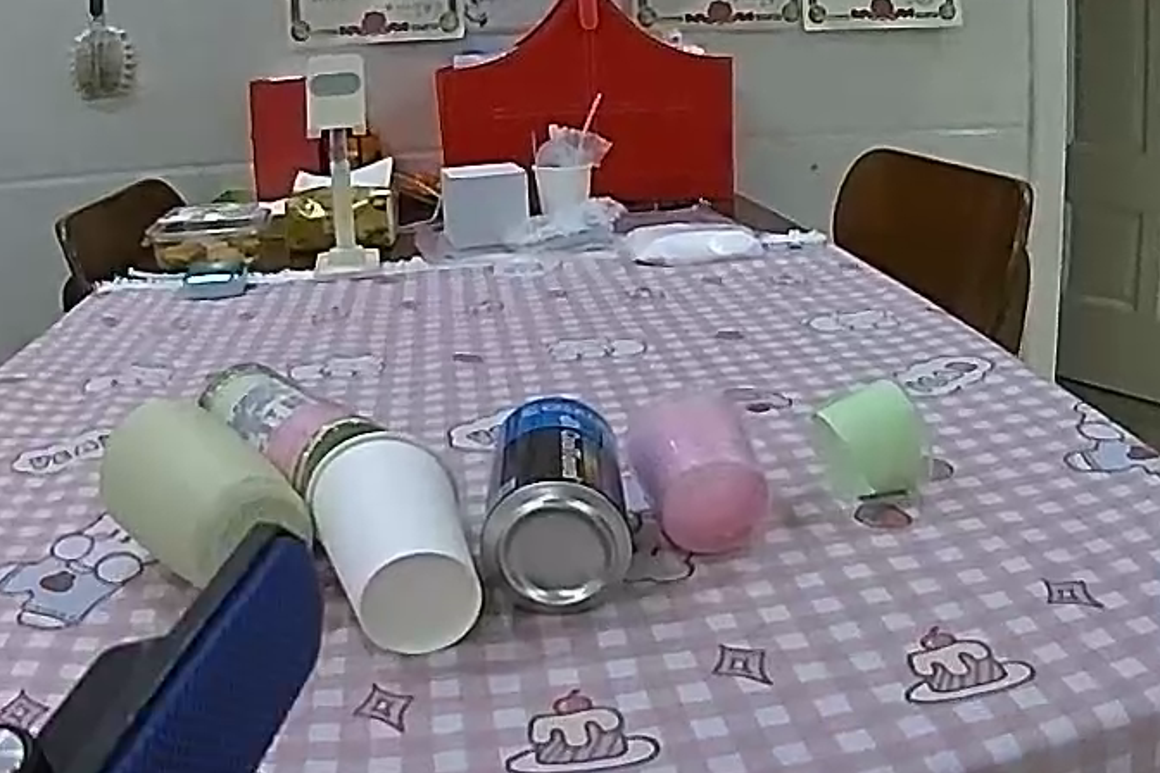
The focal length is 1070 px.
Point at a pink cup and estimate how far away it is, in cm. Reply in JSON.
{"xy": [693, 452], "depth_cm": 49.8}
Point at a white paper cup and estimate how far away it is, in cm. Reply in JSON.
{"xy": [385, 499], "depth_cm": 42.6}
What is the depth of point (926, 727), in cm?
36.3
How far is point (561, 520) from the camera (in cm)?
43.3
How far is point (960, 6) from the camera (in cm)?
179.2
